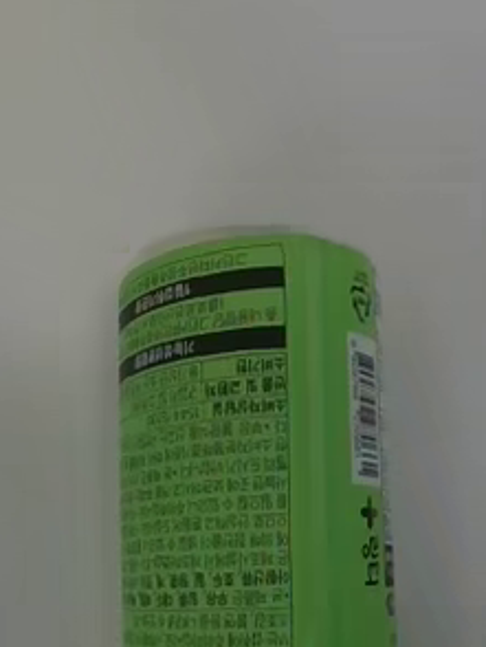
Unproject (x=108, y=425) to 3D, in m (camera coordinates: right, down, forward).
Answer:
(-0.037, 0.029, 0.241)

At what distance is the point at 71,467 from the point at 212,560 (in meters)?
0.08

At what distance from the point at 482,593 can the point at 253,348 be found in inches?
3.76

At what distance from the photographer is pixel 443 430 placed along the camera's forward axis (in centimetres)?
23.0

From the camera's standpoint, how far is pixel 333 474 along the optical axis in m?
0.18

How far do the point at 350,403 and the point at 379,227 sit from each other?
0.252 ft

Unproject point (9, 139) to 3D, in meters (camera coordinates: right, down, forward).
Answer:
(-0.067, -0.052, 0.268)

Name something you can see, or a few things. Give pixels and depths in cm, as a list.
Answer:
- PET bottle (253, 643): 16.6 cm

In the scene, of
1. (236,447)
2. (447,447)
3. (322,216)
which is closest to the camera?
(236,447)

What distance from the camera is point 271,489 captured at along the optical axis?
0.570 feet

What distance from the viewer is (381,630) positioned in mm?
178

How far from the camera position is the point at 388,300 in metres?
0.24

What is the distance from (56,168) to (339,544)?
0.15 meters

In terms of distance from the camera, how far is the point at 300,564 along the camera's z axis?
17.0cm

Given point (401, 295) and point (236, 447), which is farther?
point (401, 295)

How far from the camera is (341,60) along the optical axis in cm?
26.4

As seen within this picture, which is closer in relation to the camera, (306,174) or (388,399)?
(388,399)

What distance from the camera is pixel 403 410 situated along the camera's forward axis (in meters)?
0.23
